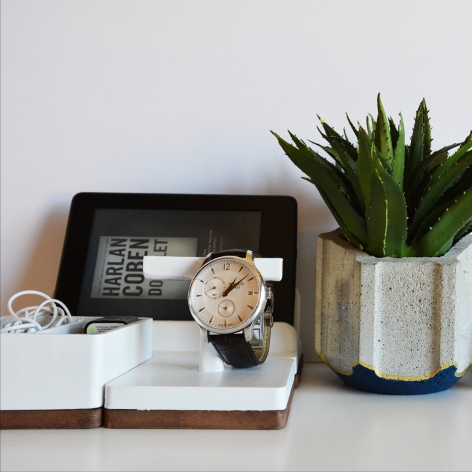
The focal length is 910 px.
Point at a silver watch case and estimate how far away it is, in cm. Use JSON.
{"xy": [251, 321], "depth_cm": 50.0}
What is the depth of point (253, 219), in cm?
63.7
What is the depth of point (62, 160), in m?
0.69
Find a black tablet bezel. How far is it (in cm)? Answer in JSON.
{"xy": [176, 308], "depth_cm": 61.8}
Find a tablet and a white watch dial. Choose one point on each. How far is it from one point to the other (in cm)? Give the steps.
Tablet: pixel (166, 234), depth ≈ 64.0 cm
White watch dial: pixel (225, 294), depth ≈ 51.1 cm
Gap in the image plane ≈ 5.4 cm
Depth gap = 64.0 − 51.1 = 12.9 cm
Distance = √(gap in the image plane² + depth gap²) = √(5.4² + 12.9²) = 14.0 cm
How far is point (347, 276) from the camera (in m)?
0.54
